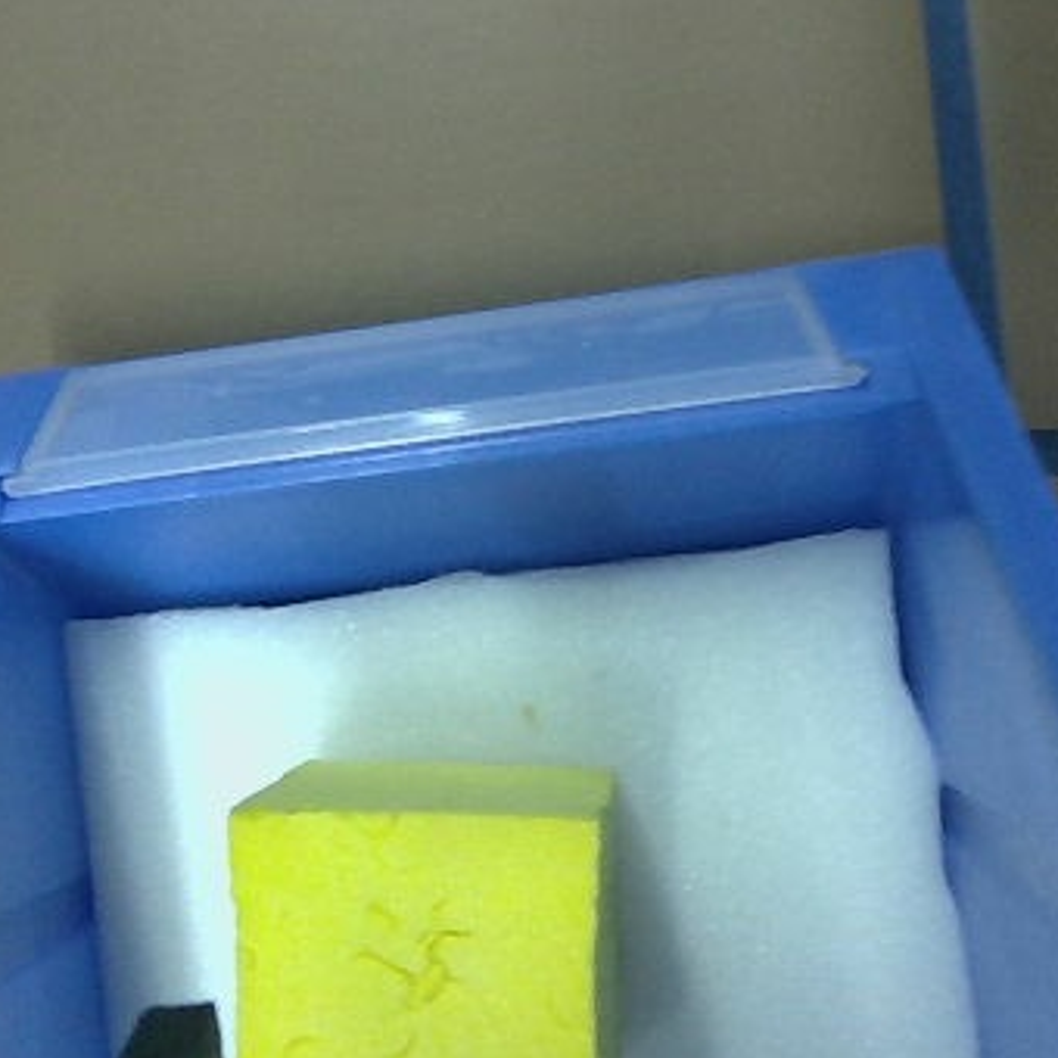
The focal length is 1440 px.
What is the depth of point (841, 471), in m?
0.266
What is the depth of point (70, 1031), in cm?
27.7
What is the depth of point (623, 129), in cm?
32.4
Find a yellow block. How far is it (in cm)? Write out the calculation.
Position in the image: (430, 966)
Edge pixels: (236, 979), (600, 982)
Size in the image = sqrt((600 - 236)**2 + (982 - 979)**2) = 364 px
Real size ~ 5.8 cm
Distance = focal length * real size / size in the image = 1440 * 5.8 / 364 = 22.9 cm
